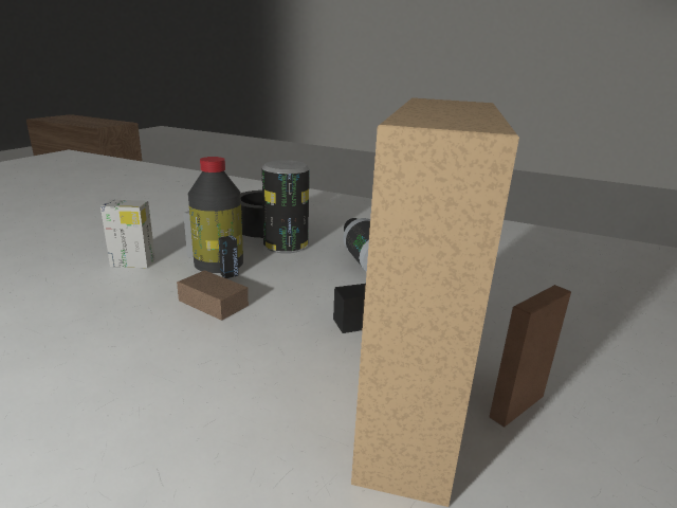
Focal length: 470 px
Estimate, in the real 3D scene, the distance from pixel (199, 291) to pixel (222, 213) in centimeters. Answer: 11.5 centimeters
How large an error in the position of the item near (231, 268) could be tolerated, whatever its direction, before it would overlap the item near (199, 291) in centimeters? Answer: 3.1 centimeters
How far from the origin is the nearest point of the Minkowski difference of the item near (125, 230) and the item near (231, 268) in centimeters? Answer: 9.8 centimeters
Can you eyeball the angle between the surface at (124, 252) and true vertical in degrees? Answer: 0°
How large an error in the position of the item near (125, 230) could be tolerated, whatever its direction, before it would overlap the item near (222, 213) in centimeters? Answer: 5.4 centimeters
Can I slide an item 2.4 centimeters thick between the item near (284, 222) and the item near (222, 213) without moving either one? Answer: Yes
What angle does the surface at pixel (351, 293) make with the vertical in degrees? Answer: 88°
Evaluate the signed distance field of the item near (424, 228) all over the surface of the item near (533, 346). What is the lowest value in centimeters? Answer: 3.0 centimeters
